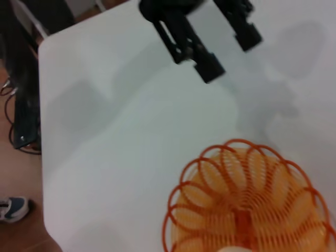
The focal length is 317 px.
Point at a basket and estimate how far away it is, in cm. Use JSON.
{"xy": [247, 204], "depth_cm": 30.7}
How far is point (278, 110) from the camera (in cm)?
39.5
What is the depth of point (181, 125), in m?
0.417
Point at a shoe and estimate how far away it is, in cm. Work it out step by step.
Position in the image: (13, 207)
Opposite edges: (16, 197), (16, 221)
Size in the image = 221 − 197 = 24 px
Real size ≈ 9.4 cm
Distance = focal length × real size / size in the image = 317 × 9.4 / 24 = 124.2 cm
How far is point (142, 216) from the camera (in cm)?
35.7
